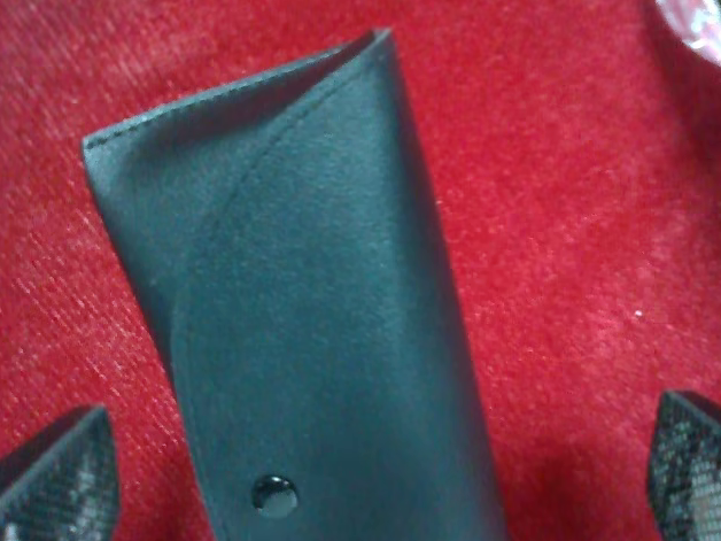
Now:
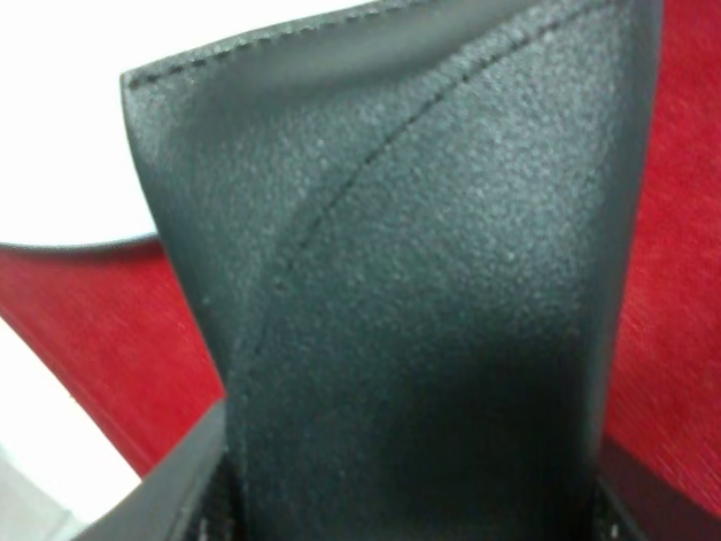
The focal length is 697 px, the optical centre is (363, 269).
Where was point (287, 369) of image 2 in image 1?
moved
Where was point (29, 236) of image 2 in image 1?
out of view
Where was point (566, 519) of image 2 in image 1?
out of view
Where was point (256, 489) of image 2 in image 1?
moved
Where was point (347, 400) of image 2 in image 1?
moved
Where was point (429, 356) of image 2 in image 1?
moved
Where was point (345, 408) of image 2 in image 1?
moved
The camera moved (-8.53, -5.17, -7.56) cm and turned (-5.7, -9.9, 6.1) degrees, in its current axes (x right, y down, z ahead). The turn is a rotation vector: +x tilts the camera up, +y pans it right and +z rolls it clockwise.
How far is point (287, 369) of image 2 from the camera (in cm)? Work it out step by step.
Same point in image 1: it moved, so can't triangulate
Depth by eye ≈ 8.1 cm
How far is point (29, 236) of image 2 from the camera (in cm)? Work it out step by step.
Same point in image 1: out of view, so can't triangulate
Depth by eye ≈ 21.3 cm
